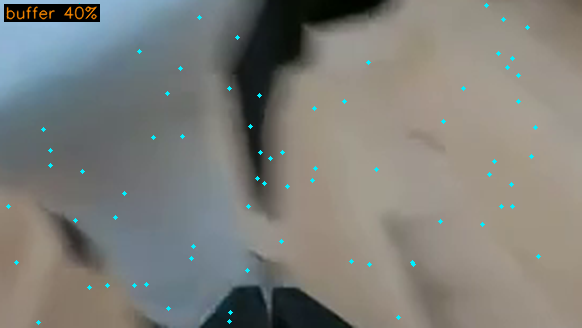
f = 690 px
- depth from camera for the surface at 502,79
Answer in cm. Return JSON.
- {"answer_cm": 40.2}
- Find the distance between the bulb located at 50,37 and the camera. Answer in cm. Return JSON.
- {"answer_cm": 10.1}
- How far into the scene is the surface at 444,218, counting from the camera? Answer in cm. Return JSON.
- {"answer_cm": 31.3}
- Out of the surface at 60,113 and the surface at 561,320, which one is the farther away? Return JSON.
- {"answer": "surface at 561,320"}
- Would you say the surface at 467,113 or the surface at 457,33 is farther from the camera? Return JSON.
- {"answer": "surface at 457,33"}
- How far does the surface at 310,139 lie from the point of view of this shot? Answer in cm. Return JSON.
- {"answer_cm": 39.4}
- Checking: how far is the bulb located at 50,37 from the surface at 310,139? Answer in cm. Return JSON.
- {"answer_cm": 29.7}
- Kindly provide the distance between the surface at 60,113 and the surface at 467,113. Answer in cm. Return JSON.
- {"answer_cm": 30.6}
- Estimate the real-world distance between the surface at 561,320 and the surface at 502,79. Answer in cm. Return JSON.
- {"answer_cm": 18.2}
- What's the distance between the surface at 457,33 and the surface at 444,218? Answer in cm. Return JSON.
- {"answer_cm": 19.2}
